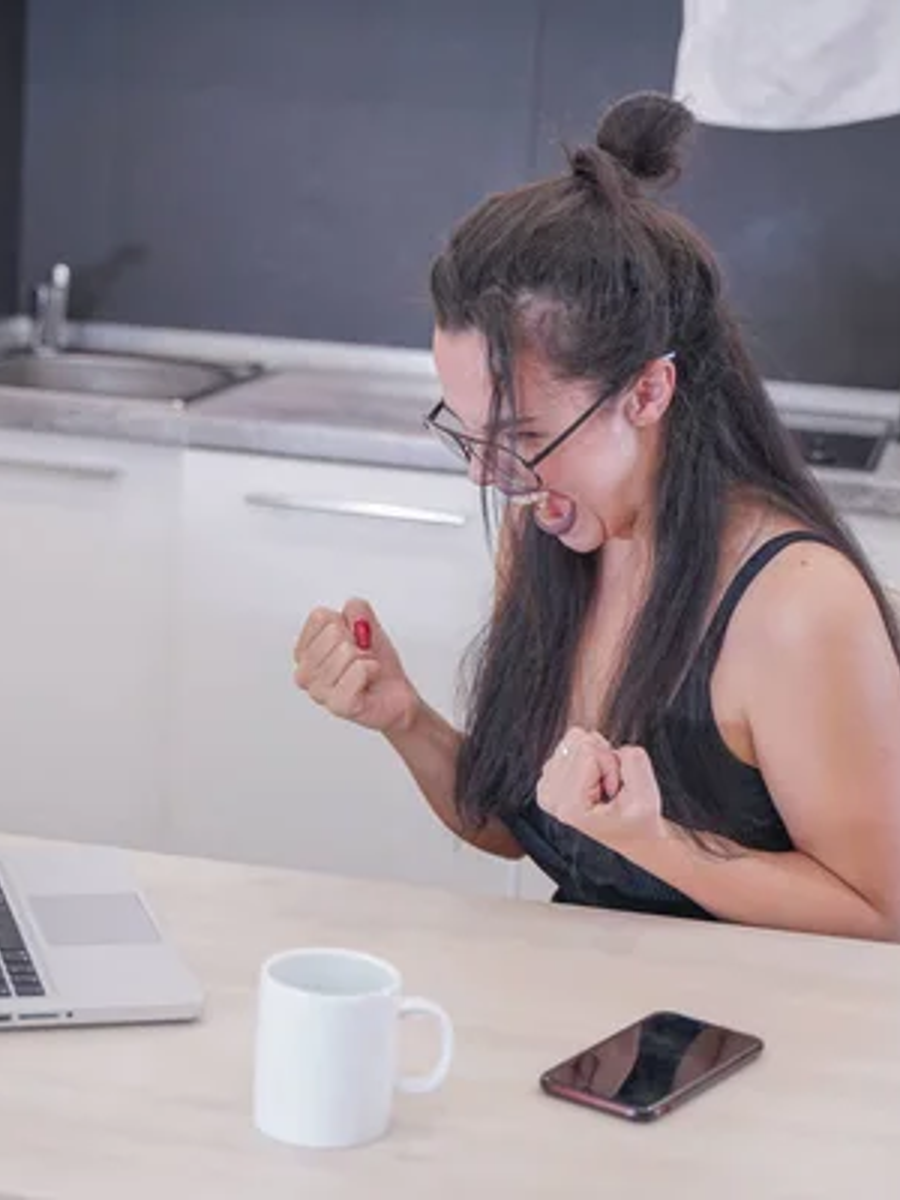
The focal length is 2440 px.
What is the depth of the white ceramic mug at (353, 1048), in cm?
132.2
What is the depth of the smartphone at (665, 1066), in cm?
145.4
